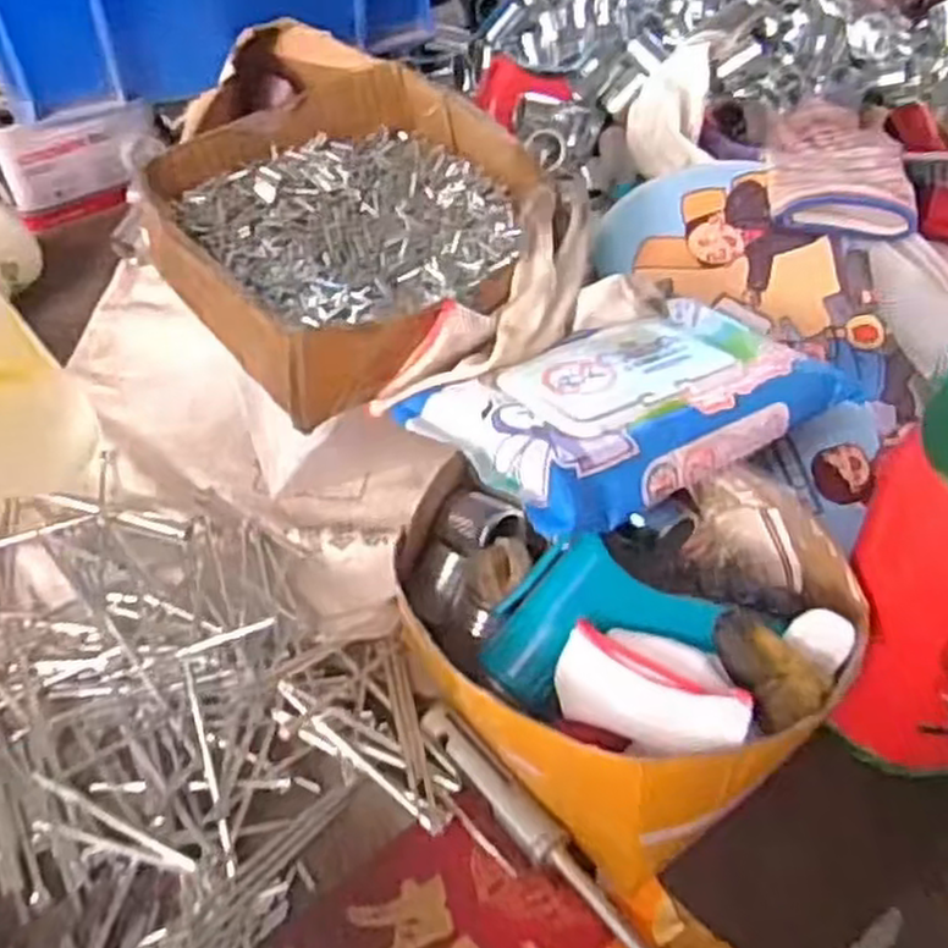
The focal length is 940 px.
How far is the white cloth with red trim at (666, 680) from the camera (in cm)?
34.1
